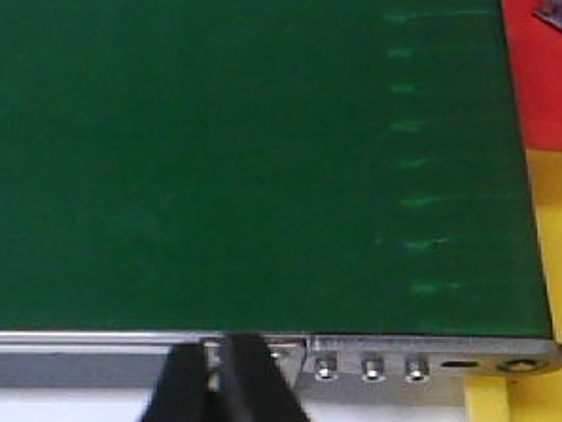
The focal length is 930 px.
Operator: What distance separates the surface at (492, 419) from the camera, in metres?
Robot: 0.323 m
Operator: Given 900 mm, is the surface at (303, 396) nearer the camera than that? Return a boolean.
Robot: true
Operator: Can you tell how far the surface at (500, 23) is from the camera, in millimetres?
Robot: 344 mm
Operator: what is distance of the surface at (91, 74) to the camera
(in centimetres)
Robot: 32.0 cm
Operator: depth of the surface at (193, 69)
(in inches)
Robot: 12.8 in
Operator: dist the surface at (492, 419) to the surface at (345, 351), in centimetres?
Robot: 6.6 cm
